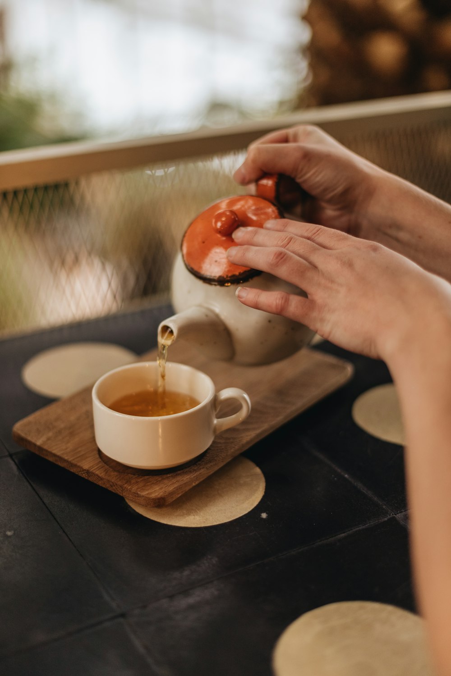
* **the white ceramic teapot at (220, 283) to the orange glazed lid at (220, 239) straight line:** 3 cm
* **the orange glazed lid at (220, 239) depth:** 71 cm
* **3D distance between the white ceramic cup at (160, 429) and pixel (422, 421):** 19 cm
* **3D dist pixel (292, 385) to pixel (121, 147):** 29 cm
* **camera range to the white ceramic teapot:** 71 cm
